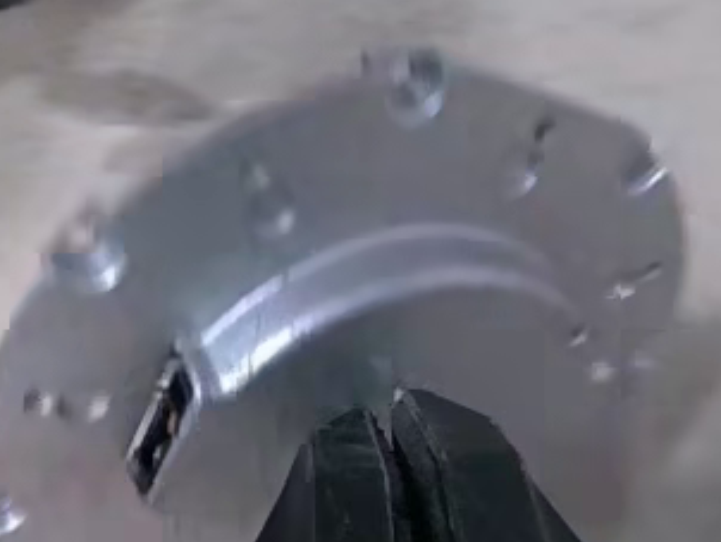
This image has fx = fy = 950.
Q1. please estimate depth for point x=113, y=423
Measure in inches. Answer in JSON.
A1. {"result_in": 4.4}

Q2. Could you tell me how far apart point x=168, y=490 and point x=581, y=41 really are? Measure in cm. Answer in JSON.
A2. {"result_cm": 23.2}

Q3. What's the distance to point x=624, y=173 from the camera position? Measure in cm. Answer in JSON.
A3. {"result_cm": 11.7}

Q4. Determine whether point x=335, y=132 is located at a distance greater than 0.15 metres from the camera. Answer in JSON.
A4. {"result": false}

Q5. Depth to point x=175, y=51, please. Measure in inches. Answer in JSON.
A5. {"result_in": 13.0}

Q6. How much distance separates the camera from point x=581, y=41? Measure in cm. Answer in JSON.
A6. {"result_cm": 30.1}

